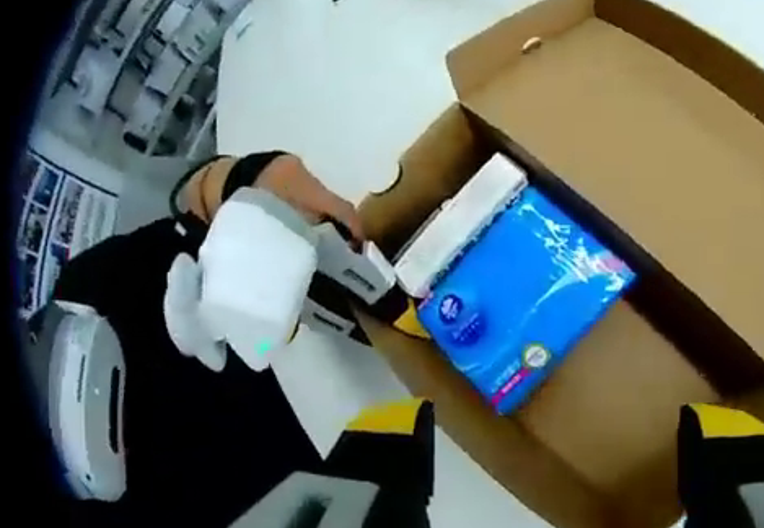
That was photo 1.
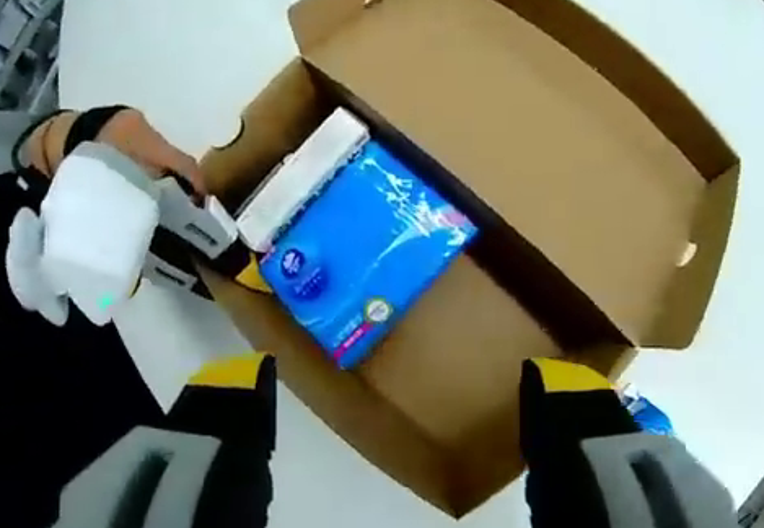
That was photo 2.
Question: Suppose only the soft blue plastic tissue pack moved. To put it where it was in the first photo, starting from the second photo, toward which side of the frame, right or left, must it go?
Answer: Right.

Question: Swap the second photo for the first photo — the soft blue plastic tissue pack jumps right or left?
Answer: Right.

